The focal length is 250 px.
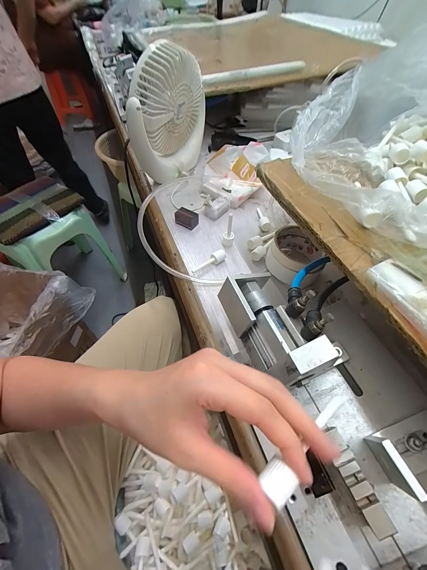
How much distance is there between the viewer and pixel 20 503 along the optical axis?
10.67 inches

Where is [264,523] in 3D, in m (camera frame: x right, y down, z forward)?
(0.027, 0.125, 0.130)

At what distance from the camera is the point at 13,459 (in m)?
0.315

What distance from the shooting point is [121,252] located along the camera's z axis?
164.3 centimetres

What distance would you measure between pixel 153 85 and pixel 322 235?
37.6 cm

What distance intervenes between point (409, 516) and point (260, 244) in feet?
1.145

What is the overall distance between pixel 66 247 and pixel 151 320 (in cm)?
121.3

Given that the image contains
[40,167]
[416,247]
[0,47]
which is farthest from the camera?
[40,167]

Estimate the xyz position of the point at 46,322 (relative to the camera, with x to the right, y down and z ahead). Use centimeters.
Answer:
(-42.2, 9.4, 62.7)

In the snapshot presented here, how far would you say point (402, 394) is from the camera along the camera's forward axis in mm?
242

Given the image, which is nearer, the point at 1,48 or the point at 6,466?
the point at 6,466

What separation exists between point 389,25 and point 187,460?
65.85 inches

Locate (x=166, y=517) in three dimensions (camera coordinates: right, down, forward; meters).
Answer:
(-0.065, 0.318, 0.340)

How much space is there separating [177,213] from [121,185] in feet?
2.342

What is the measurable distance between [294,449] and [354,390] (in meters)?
0.145

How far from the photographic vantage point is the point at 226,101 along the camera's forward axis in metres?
0.691

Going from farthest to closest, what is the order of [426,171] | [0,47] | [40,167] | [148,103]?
1. [40,167]
2. [0,47]
3. [148,103]
4. [426,171]

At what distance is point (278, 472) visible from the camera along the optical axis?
0.466 ft

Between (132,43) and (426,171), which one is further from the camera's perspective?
(132,43)

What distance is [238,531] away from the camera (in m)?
0.344

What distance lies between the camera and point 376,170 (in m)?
0.293

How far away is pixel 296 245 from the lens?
1.390ft
